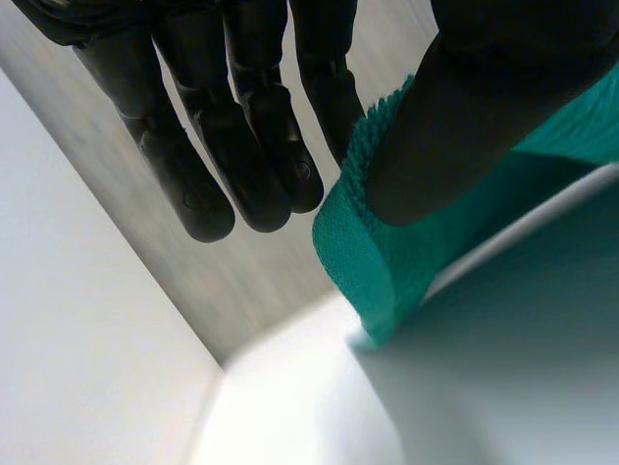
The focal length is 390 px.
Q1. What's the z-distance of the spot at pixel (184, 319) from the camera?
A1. ~638 mm

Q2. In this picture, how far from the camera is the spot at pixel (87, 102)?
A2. ~577 mm

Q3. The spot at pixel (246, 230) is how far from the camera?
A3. ~617 mm

